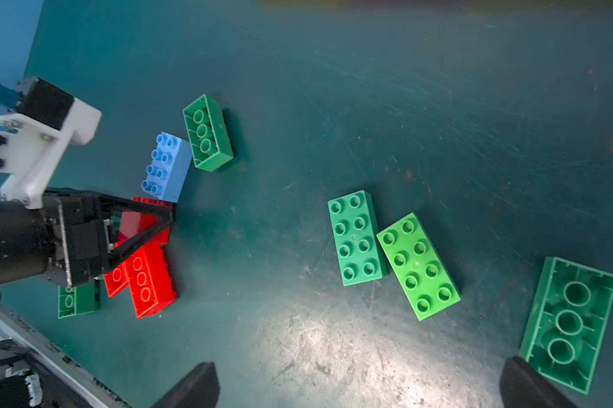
Question: Which way, right or left, would the green studded brick at pixel (362, 264) travel in the picture if someone kicked it straight at the light blue brick at pixel (171, 155)?
Answer: Left.

Question: If you walked around to the far side and faced the camera, would the light blue brick at pixel (171, 155) be on your right or left relative to the green studded brick at pixel (362, 264)?
Answer: Right.

